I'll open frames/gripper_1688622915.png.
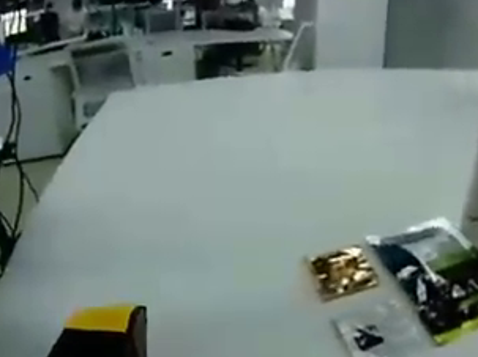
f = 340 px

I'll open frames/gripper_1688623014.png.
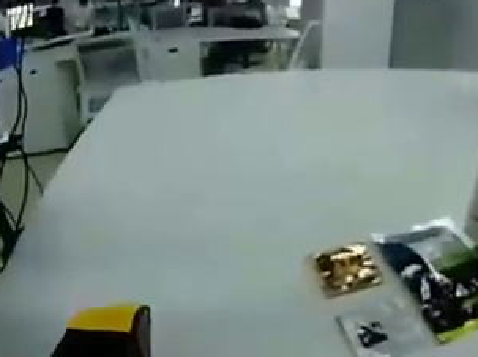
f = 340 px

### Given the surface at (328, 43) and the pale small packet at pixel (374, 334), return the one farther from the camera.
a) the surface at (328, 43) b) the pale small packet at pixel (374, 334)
a

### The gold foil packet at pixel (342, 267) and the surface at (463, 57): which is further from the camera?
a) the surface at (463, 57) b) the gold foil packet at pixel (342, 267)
a

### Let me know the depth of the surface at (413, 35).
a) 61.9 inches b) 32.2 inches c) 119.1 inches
c

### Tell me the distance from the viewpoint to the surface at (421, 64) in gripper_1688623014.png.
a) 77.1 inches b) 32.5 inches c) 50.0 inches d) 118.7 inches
d

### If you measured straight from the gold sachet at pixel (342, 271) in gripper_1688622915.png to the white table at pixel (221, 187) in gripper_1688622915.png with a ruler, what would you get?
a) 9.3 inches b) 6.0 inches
a

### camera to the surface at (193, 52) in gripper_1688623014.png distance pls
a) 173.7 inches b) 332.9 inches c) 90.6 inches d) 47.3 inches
c

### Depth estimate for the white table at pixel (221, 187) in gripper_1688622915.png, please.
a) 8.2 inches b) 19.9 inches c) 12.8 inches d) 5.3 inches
b

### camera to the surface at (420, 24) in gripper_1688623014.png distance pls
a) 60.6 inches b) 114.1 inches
b

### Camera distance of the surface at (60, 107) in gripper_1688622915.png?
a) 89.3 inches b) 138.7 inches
a

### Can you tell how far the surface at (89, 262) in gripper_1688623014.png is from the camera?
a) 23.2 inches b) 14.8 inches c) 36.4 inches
b

